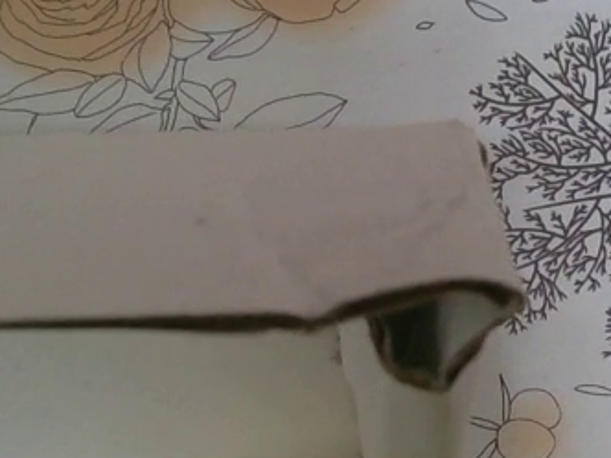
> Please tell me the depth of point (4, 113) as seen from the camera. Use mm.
About 137 millimetres.
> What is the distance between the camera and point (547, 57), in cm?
About 12.7 centimetres.
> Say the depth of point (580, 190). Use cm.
About 12.7 centimetres.
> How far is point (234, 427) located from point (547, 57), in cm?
About 8.8 centimetres.
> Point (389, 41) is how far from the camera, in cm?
About 13.0 centimetres.
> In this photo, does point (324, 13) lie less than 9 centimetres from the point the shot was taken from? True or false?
False.
